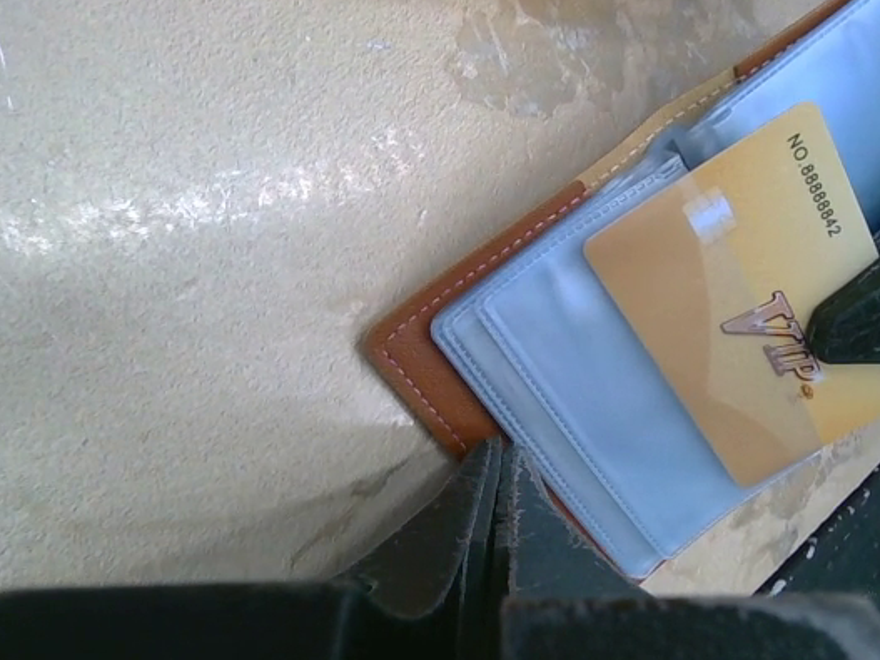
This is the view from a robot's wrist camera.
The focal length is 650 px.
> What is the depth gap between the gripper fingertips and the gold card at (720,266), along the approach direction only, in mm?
24 mm
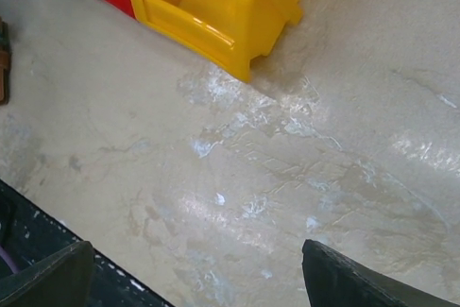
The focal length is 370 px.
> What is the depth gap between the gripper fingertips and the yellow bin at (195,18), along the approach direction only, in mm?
188 mm
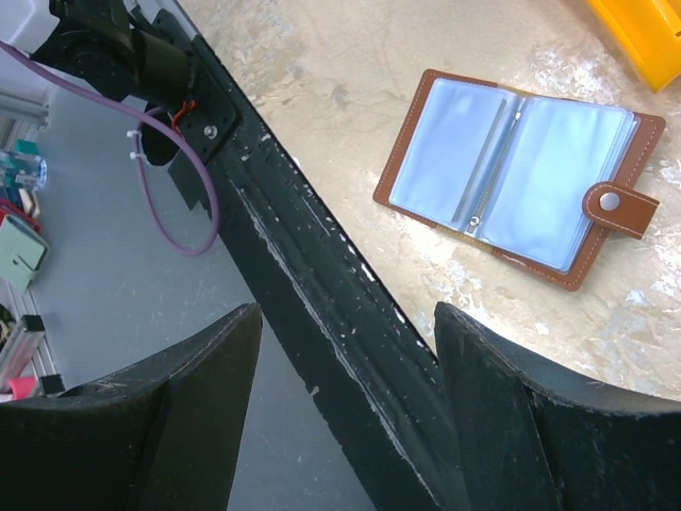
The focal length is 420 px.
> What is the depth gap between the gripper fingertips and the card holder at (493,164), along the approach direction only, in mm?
139 mm
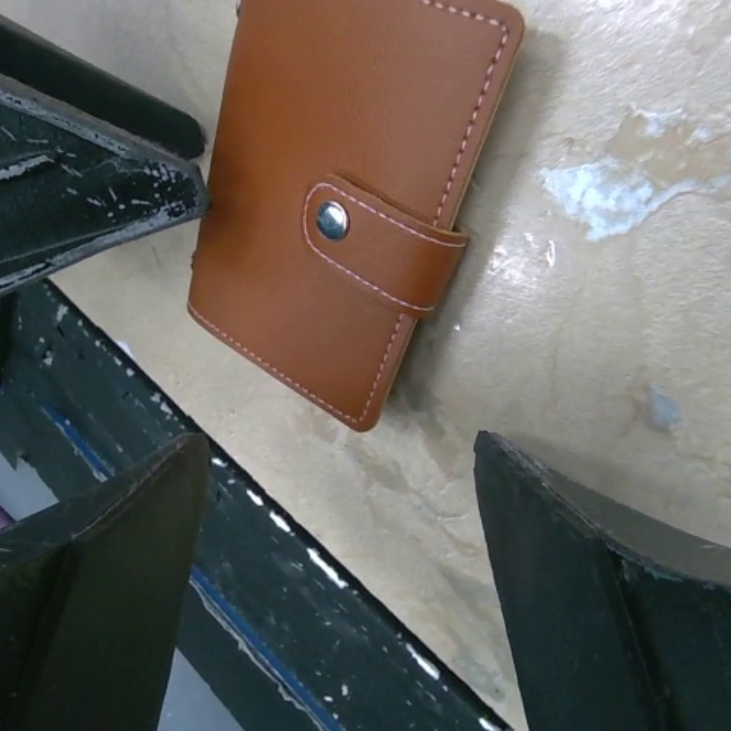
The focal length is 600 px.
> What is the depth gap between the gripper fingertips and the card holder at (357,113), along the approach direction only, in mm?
51 mm
